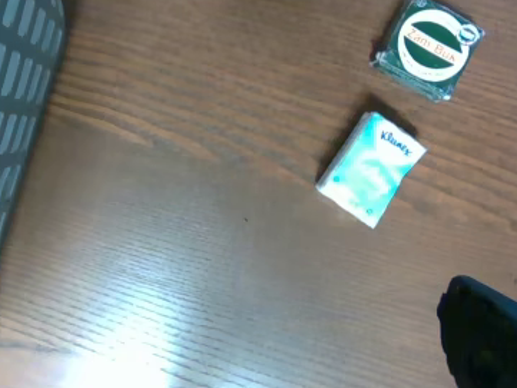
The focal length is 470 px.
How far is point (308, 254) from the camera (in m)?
0.38
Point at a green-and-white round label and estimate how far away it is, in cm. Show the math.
Pixel: (434, 37)
Edge pixels: (400, 29), (465, 61)
Span in the image = sqrt((465 - 400)**2 + (61 - 29)**2) = 72 px
Real span ~ 5.6 cm
Depth = focal length * real span / span in the image = 470 * 5.6 / 72 = 36.6 cm
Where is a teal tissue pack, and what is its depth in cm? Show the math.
Pixel: (381, 153)
Edge pixels: (344, 207), (399, 127)
Span in the image = sqrt((399 - 344)**2 + (207 - 127)**2) = 97 px
Real span ~ 7.4 cm
Depth = focal length * real span / span in the image = 470 * 7.4 / 97 = 35.9 cm
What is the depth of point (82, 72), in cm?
38.7
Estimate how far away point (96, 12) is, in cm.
38.9
